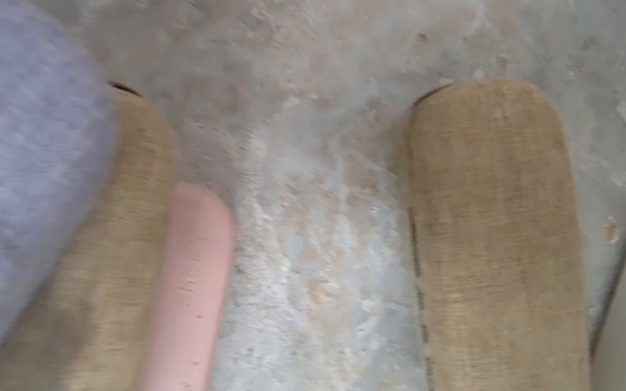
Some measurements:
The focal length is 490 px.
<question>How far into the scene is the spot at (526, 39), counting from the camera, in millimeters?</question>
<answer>About 234 mm</answer>
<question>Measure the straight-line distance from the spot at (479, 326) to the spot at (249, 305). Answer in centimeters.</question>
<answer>About 9.1 cm</answer>
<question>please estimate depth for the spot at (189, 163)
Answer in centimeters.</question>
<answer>About 20.2 cm</answer>
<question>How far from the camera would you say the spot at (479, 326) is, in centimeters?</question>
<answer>About 19.3 cm</answer>
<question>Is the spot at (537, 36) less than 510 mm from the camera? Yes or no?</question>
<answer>Yes</answer>
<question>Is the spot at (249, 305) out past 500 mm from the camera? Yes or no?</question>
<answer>No</answer>
